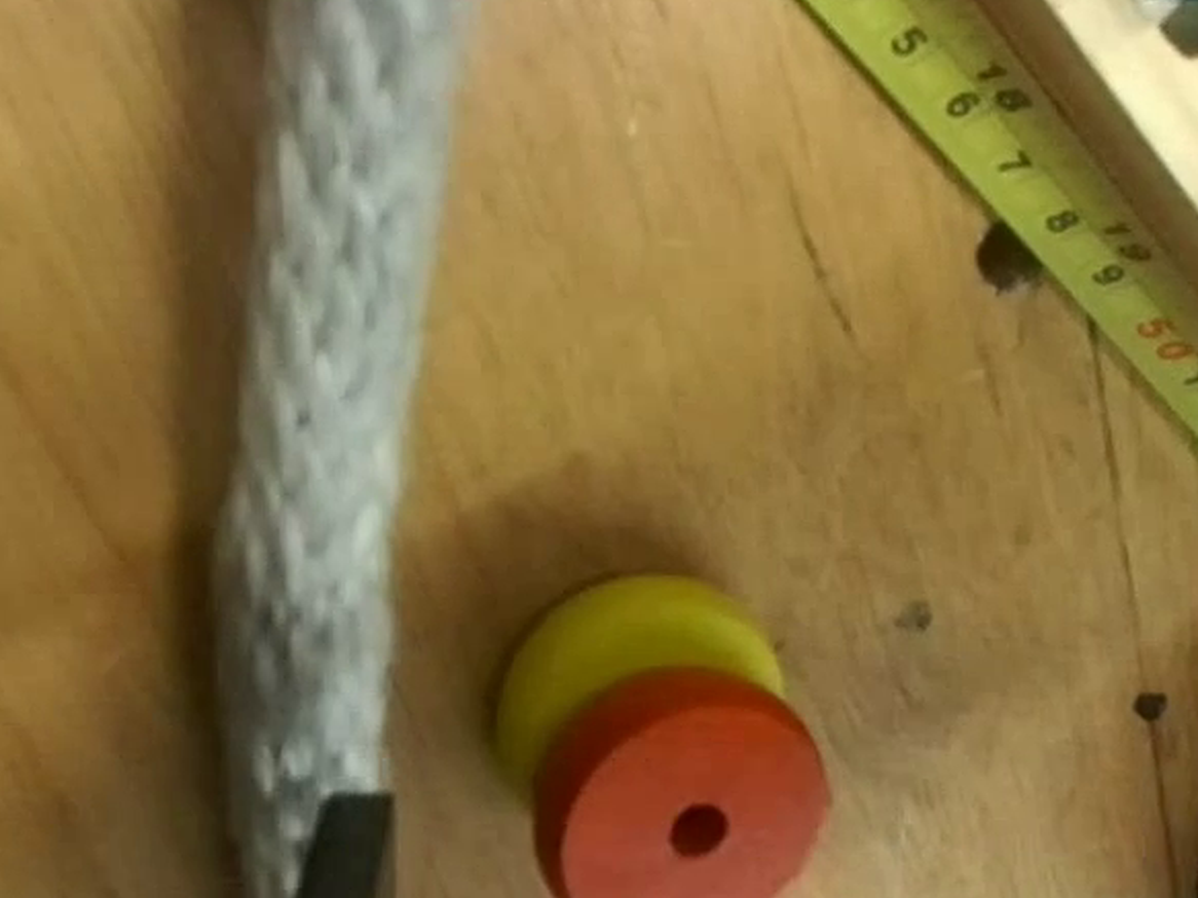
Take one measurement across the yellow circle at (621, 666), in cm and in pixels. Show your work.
Physical size ≈ 3.1 cm
Endpoints: (495, 714), (749, 618)
Size in the image = sqrt((749 - 495)^2 + (714 - 618)^2) = 272 px
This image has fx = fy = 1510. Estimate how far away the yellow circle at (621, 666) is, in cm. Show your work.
Depth = focal length * physical size / size in the image = 1510 * 3.1 / 272 = 17.2 cm
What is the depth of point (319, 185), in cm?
13.2
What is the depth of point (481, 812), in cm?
19.1
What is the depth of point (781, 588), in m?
0.191
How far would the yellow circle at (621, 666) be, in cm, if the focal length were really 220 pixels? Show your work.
Depth = focal length * physical size / size in the image = 220 * 3.1 / 272 = 2.5 cm
